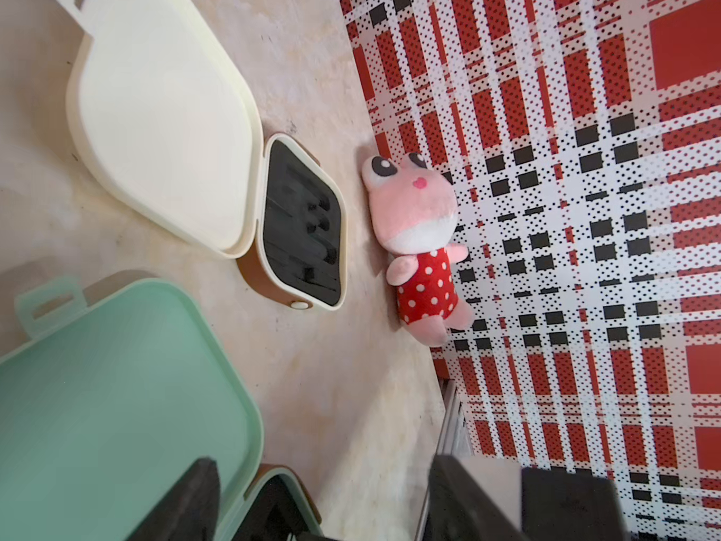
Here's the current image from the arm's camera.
**Question:** When you look at this photo, can you tell me which of the two, the point at x=670, y=123 or the point at x=685, y=363, is positioned farther away from the camera that took it?
**Answer:** The point at x=685, y=363

**Question:** Taking 0.5 m as the threshold, is the point at x=231, y=10 beyond it from the camera? Reply YES or NO.
**Answer:** NO

**Question:** what depth is the point at x=2, y=248 at
**Answer:** 0.108 m

**Question:** Report the depth value at the point at x=617, y=117.
**Answer:** 0.443 m

